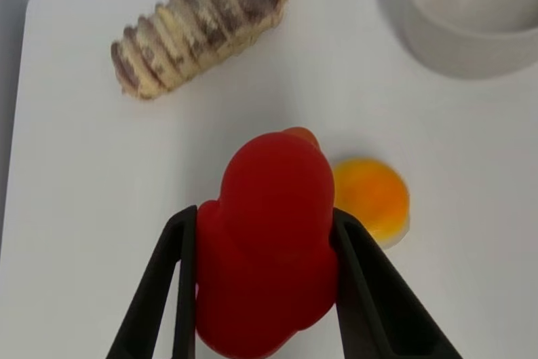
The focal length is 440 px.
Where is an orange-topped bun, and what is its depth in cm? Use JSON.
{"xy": [370, 198], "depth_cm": 26.5}
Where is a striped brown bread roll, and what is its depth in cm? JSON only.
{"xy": [199, 39], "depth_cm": 34.0}
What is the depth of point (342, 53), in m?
0.342
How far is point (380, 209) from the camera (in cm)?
26.3
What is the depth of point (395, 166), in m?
0.306
